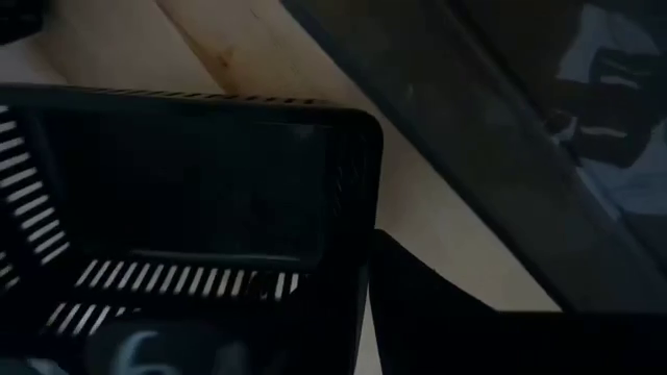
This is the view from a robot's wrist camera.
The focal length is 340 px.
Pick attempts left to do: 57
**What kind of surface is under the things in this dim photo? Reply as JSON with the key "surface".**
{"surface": "light wood-look surface"}

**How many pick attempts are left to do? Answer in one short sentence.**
There are 57 pick attempts left to do.

**Estimate the extra distance from the camera to the surface at (603, 293) compared with the surface at (635, 196). I need it in inches. Leave out the unit.**
0.9

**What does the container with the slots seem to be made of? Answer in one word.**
Plastic

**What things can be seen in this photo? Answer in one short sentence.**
A dark slotted basket, a pale wood-look surface, a dark diagonal bar and part of a dark gripper are in view.

**Estimate the camera's range to the point at pixel (198, 188). I need it in inches. Leave out the unit.**
6.6

**Estimate depth: the surface at (22, 164). I need it in inches. Leave out the unit.**
6.4

